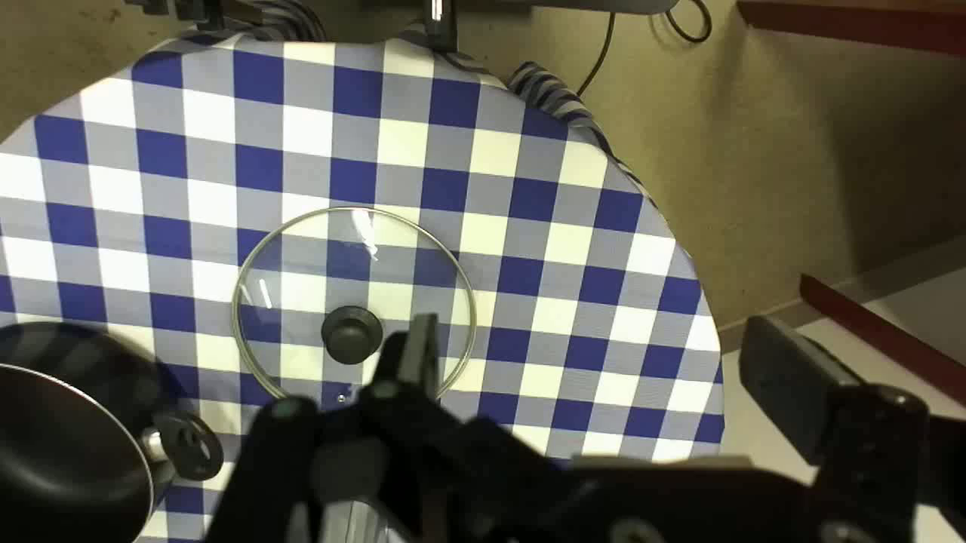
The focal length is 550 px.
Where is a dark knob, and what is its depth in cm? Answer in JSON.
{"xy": [350, 325], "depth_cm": 52.2}
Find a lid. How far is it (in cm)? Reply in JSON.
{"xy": [350, 270], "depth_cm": 55.6}
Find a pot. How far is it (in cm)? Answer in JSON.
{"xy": [99, 442], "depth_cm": 58.9}
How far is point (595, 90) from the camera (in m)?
1.339
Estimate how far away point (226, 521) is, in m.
0.082
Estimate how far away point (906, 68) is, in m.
1.361
